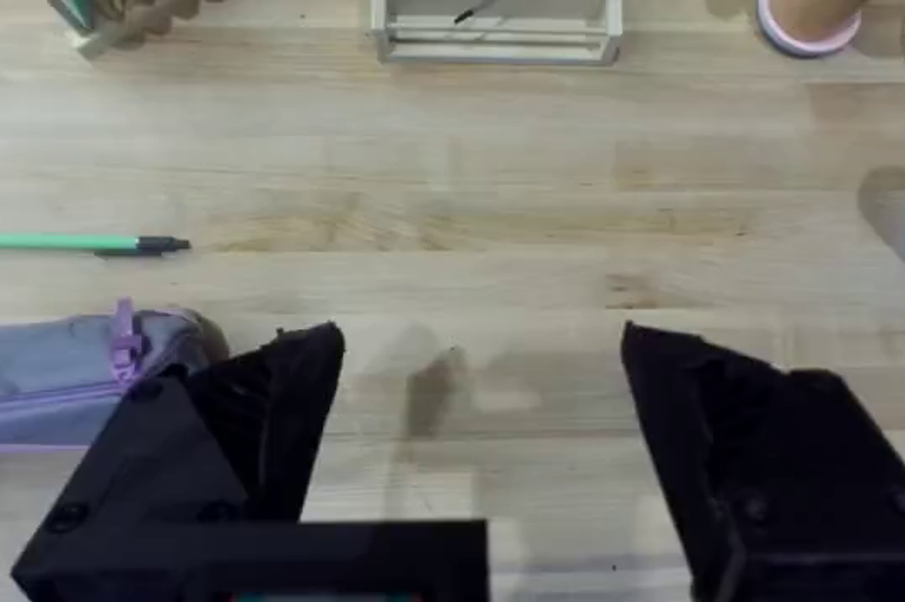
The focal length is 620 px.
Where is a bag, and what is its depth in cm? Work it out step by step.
Location: (31, 380)
Opposite edges: (54, 322), (79, 446)
Size in the image = √((79 − 54)² + (446 − 322)²) = 126 px
Physical size ≈ 7.7 cm
Distance from the camera = focal length × physical size / size in the image = 620 × 7.7 / 126 = 37.9 cm
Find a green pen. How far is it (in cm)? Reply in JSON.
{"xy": [103, 244], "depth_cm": 43.7}
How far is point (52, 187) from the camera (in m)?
0.451
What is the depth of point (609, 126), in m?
0.478
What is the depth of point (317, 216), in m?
0.455
